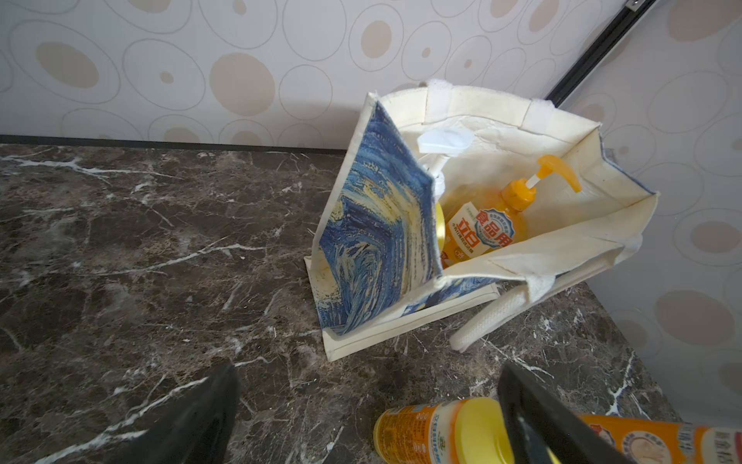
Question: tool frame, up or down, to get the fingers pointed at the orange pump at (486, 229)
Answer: For pointing at the orange pump at (486, 229), the required vertical shift in gripper coordinates is down.

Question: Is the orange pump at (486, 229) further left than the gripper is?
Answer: No

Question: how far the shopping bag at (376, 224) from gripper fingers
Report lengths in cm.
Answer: Right now, the shopping bag at (376, 224) is 16.0 centimetres from the gripper tips.

